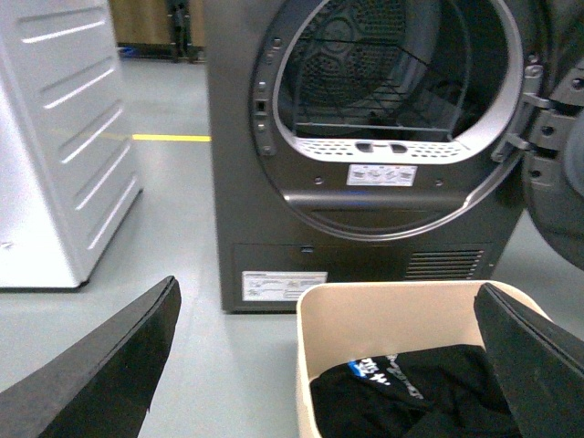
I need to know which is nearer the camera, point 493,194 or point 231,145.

Point 231,145.

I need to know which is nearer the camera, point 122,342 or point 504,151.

Point 122,342.

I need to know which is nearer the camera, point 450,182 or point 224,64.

Point 224,64.

